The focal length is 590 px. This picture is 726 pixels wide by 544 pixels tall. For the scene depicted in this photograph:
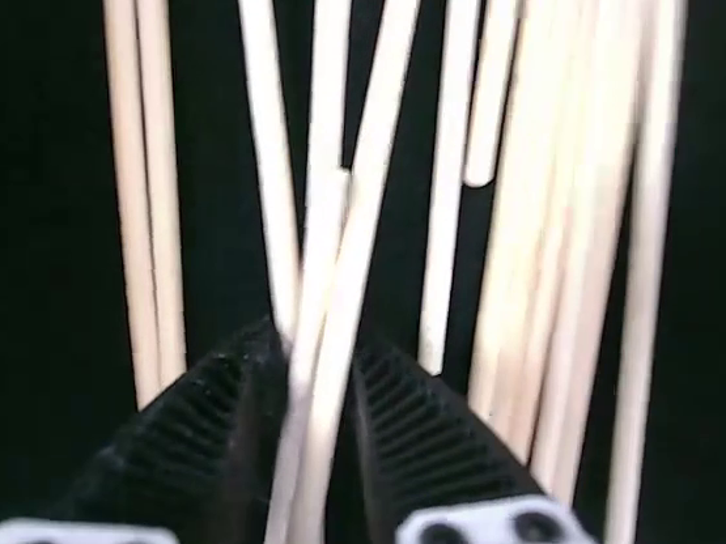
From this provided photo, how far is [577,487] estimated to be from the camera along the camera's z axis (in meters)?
0.152

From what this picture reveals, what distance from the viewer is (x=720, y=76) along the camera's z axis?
13.7 centimetres

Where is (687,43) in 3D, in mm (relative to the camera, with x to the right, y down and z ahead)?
(74, -52, 135)

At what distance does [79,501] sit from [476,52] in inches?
4.44

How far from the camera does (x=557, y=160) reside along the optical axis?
0.134 m

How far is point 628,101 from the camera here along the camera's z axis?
133 mm

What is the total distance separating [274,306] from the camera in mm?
141

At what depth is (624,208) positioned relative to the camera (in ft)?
0.461

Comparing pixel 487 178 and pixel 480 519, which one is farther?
pixel 487 178

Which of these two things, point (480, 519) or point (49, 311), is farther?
point (49, 311)

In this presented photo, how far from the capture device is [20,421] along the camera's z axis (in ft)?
0.466

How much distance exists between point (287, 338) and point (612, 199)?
0.266 feet

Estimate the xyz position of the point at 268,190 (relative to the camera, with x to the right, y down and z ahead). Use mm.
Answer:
(-21, -18, 131)

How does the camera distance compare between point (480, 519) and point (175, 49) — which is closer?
point (480, 519)

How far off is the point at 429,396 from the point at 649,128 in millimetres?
80

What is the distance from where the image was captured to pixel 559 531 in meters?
0.077

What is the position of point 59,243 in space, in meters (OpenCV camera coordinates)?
(-0.069, -0.006, 0.134)

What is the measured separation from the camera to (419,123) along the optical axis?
0.133m

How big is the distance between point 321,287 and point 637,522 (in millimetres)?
106

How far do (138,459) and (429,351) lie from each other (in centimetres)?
7.2

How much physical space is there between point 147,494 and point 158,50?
90 mm
